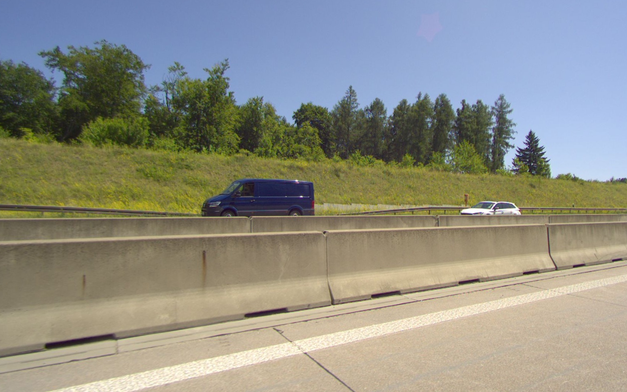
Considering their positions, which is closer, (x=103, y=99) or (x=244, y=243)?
(x=244, y=243)

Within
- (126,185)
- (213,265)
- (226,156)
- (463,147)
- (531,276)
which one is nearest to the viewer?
(213,265)

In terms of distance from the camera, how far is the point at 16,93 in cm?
5926

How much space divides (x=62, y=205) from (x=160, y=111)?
4647 centimetres

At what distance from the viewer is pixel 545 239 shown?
27.7 feet

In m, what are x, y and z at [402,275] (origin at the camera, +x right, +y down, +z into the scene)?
(1.51, 1.28, 6.20)

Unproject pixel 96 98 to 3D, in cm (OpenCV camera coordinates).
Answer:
(-3162, -1363, 5639)

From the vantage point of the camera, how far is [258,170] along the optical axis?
34.6m

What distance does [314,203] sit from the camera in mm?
20888

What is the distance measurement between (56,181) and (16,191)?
2479 millimetres

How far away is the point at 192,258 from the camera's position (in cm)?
465

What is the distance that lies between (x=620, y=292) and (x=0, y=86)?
249 ft

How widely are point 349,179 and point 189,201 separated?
17.6 m

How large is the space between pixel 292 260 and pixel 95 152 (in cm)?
2979

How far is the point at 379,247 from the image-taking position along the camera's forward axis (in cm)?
602

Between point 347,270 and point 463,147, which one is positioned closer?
point 347,270

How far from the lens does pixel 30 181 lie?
24.9 metres

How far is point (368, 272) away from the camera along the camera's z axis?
5.88 meters

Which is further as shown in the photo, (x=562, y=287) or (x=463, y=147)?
(x=463, y=147)

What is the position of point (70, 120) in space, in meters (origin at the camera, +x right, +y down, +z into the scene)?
(-44.62, -13.37, 71.19)

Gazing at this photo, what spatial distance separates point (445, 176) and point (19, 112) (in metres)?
63.3

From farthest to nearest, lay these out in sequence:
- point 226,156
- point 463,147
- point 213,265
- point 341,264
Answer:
point 463,147 > point 226,156 > point 341,264 > point 213,265

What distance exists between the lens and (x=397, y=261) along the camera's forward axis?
6.24 metres
